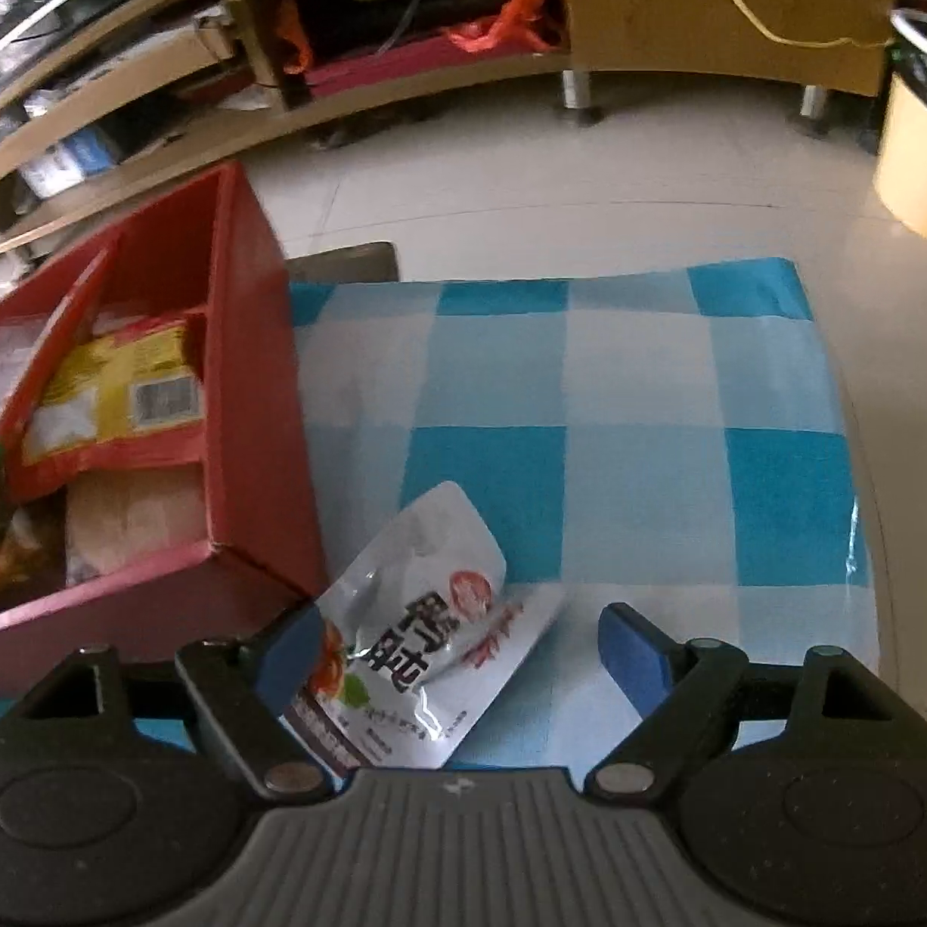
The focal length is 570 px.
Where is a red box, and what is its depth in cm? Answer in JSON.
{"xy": [198, 246], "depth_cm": 22.6}
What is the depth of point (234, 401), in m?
0.144
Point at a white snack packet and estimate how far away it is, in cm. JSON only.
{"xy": [425, 639], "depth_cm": 15.2}
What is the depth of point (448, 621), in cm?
15.0
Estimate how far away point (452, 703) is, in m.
0.151
